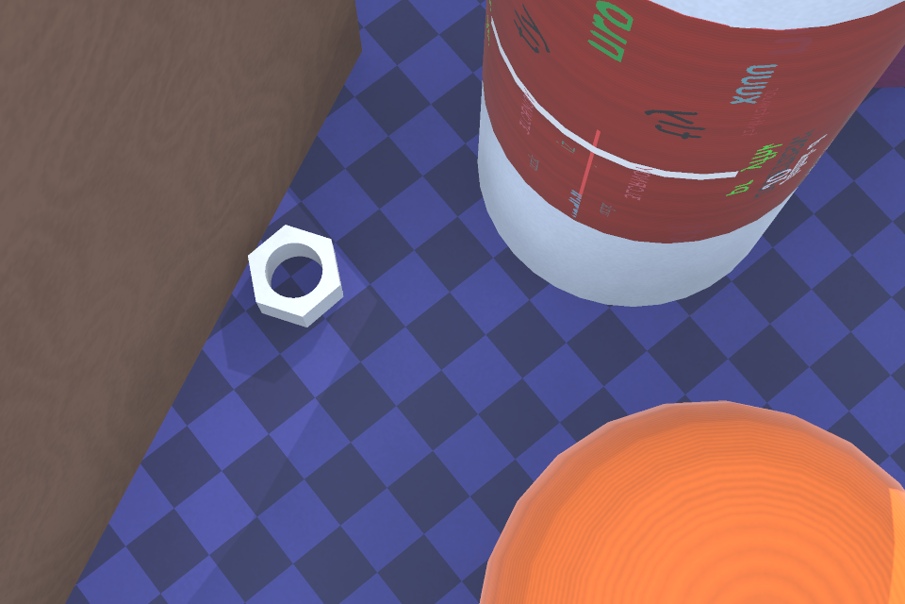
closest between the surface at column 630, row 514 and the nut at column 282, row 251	The surface at column 630, row 514.
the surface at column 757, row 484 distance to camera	7.0 in.
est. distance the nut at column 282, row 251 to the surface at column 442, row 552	2.5 in.
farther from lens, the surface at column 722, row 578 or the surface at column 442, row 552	The surface at column 442, row 552.
